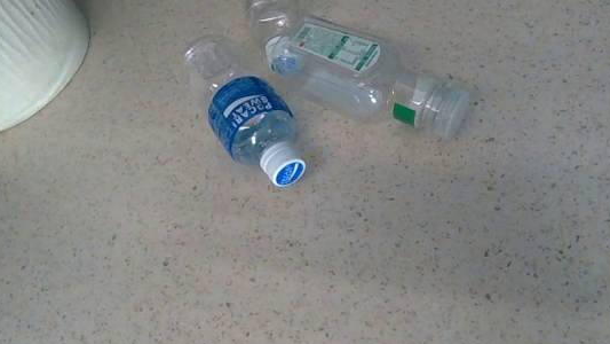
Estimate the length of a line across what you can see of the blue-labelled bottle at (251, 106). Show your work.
Real size ≈ 5.9 cm
Endpoints: (215, 133), (273, 90)
Apparent size = √((273 - 215)² + (133 - 90)²) = 72 px
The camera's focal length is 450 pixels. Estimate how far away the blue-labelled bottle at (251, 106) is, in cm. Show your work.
Distance = focal length × real size / apparent size = 450 × 5.9 / 72 = 36.9 cm
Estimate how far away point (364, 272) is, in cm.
33.2
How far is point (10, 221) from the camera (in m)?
0.446
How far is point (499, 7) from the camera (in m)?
0.418
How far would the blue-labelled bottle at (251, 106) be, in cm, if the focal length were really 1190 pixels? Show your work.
Distance = focal length × real size / apparent size = 1190 × 5.9 / 72 = 97.5 cm
